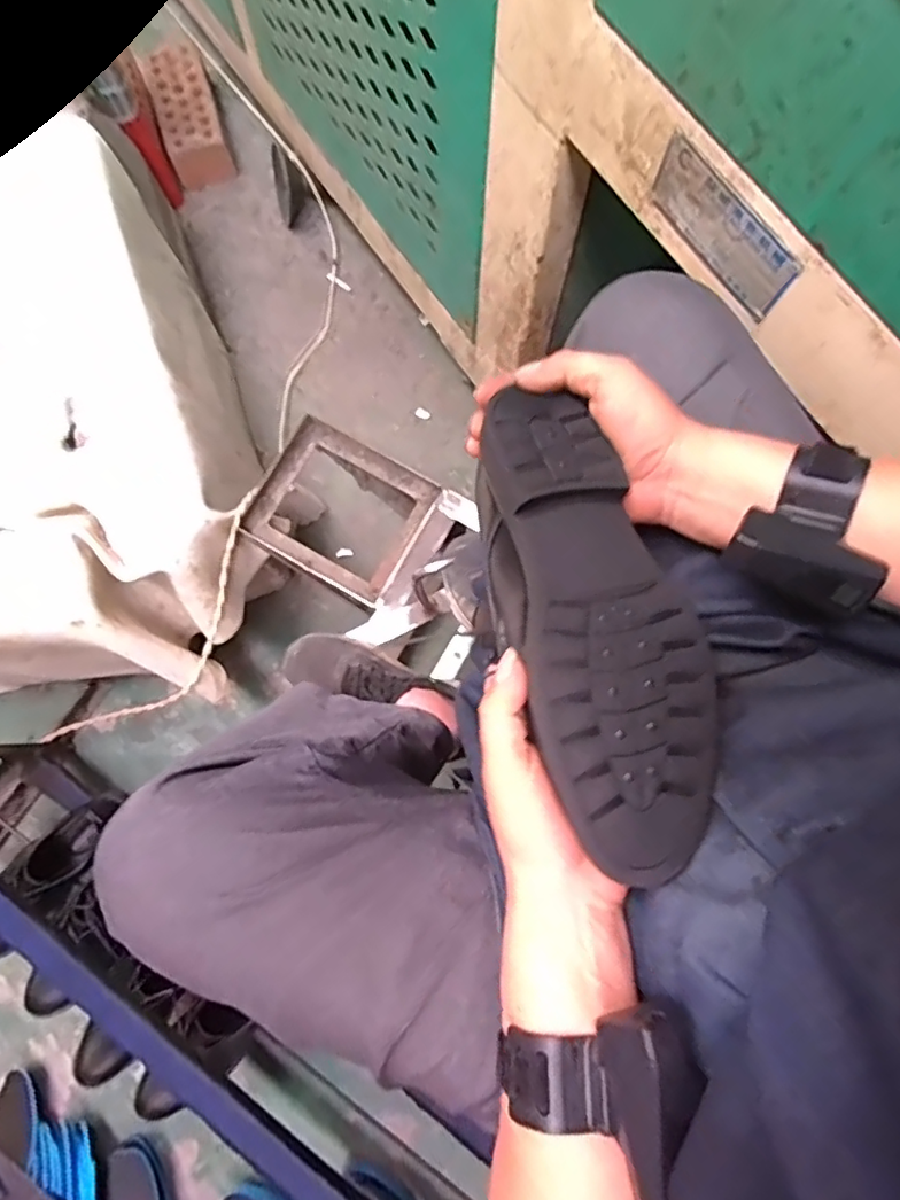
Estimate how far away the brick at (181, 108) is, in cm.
127.1
